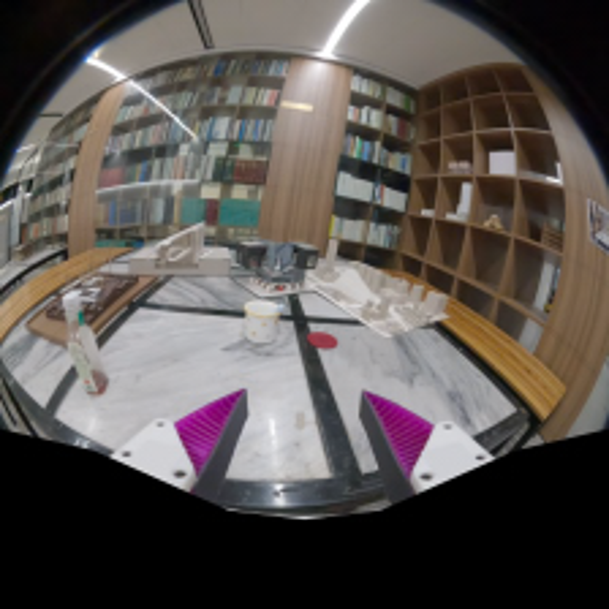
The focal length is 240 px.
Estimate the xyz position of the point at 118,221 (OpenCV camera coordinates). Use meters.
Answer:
(-2.261, -0.996, 2.056)

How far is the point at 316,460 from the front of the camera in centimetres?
31.9

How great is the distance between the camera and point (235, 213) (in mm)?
2314

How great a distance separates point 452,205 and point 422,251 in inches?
31.96

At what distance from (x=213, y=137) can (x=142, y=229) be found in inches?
54.11

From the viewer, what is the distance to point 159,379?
415mm

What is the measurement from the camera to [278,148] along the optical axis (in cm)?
211.2

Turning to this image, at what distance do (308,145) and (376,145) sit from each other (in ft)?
2.649

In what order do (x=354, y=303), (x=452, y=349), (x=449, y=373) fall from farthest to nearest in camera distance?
(x=354, y=303), (x=452, y=349), (x=449, y=373)

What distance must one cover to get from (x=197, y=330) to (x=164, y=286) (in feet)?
1.355

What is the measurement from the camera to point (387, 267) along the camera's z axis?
121.47 inches

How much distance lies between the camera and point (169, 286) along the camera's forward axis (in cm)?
88.3

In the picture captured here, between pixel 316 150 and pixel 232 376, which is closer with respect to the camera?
pixel 232 376

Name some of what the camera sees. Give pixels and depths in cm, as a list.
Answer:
- pale marble table (164, 368): 45.0 cm
- small white cup (262, 319): 58.6 cm
- dark strip (322, 381): 51.4 cm

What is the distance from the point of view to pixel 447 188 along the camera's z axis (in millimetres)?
1949

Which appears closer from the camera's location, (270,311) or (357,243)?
(270,311)

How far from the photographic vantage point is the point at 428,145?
2051 millimetres

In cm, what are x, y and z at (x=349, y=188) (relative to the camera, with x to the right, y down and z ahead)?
(49.3, -127.5, 239.6)
